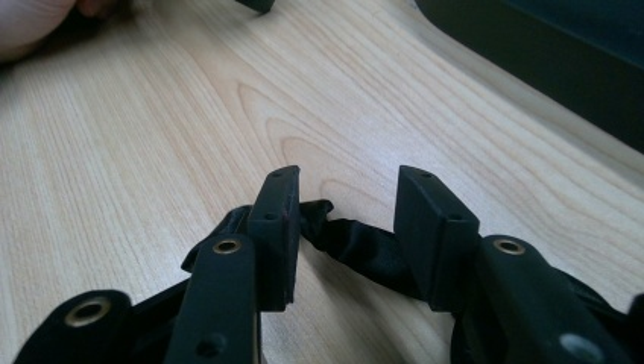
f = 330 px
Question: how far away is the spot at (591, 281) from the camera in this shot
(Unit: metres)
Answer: 0.106 m.

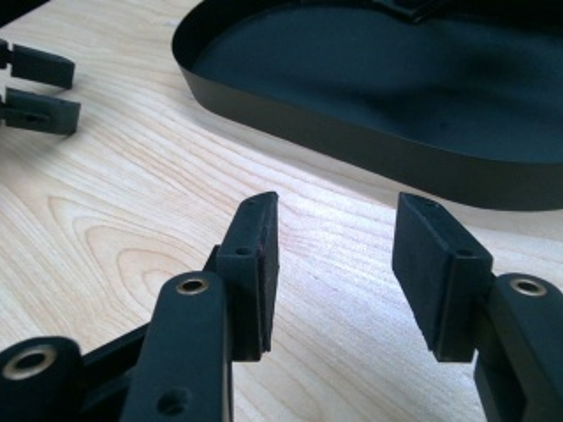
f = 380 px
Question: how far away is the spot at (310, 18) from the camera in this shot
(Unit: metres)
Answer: 0.296 m.

